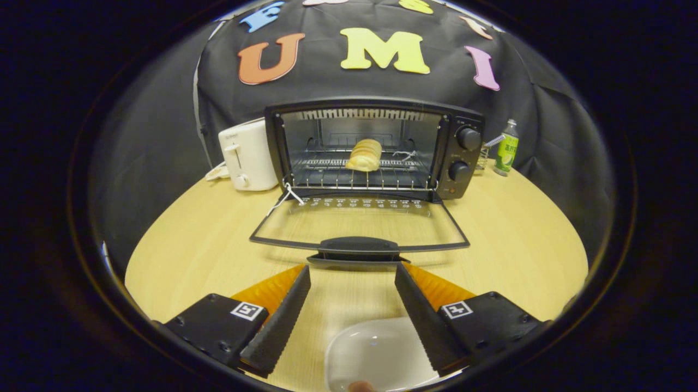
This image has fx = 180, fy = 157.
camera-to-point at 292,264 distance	186 millimetres.
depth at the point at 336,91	493 millimetres.
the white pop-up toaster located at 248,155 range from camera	260 millimetres.
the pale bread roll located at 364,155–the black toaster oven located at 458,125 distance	149 millimetres.
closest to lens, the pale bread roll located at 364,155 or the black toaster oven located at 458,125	The black toaster oven.
